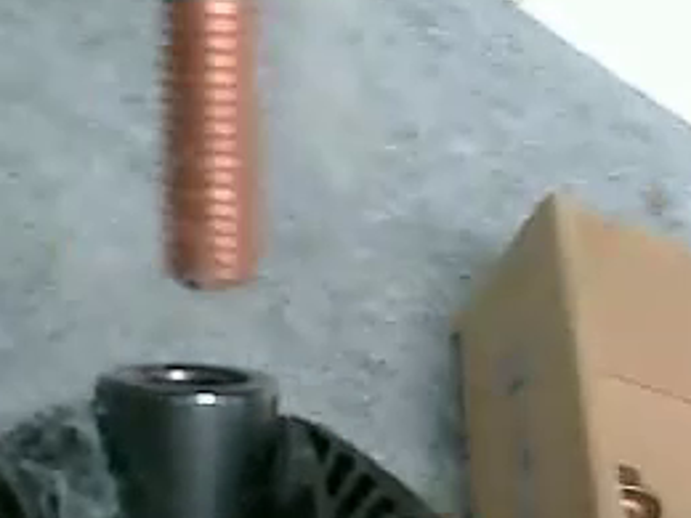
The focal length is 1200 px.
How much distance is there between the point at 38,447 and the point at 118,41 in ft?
0.861

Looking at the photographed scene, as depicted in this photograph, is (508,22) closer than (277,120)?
No

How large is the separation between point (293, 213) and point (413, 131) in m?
0.075

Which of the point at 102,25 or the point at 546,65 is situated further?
the point at 546,65

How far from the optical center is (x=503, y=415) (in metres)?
0.282

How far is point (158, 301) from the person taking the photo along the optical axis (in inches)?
11.38

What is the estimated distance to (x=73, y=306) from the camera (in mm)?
276

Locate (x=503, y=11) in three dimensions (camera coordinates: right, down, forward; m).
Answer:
(0.063, -0.100, 0.486)

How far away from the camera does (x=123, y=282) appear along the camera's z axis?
288 mm

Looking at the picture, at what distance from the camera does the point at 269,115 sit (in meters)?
0.366

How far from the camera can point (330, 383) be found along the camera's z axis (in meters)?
0.295

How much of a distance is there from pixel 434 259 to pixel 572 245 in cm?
7.1

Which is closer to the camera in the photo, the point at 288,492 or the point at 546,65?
the point at 288,492

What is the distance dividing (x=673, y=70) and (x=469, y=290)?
0.183 metres

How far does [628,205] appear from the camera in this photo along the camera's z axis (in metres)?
0.417

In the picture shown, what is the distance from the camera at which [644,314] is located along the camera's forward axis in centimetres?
32.6

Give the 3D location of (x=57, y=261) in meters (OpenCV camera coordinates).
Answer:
(-0.069, 0.001, 0.284)

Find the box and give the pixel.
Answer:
(612,378)
